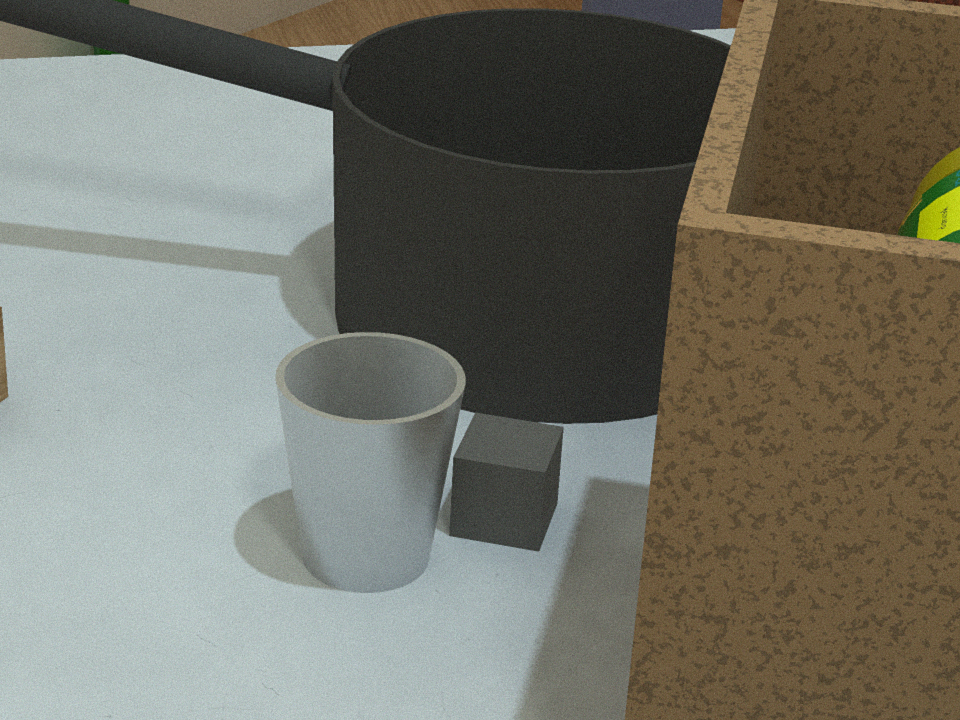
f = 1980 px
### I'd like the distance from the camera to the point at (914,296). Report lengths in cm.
47.4

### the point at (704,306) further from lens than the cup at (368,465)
No

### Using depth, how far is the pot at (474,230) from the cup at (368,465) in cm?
14.7

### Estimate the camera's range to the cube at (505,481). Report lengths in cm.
73.4

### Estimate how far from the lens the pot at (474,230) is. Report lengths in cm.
79.3

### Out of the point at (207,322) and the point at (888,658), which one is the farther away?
point at (207,322)

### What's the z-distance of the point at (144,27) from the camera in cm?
86.2

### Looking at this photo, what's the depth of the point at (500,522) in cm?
74.3

